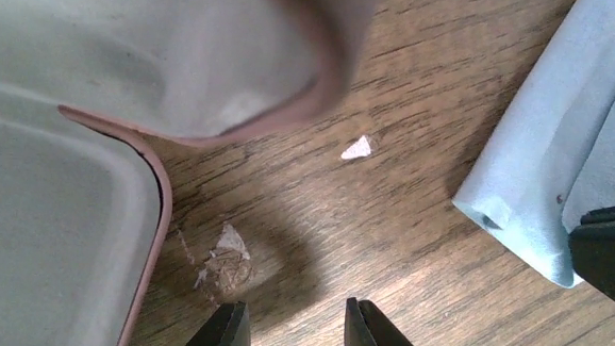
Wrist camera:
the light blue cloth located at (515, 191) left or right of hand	right
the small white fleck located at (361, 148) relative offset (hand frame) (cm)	1.5 right, 3.4 up and 2.4 forward
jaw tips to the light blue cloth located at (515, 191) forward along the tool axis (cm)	2.7
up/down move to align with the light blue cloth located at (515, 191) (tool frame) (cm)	2.0 up
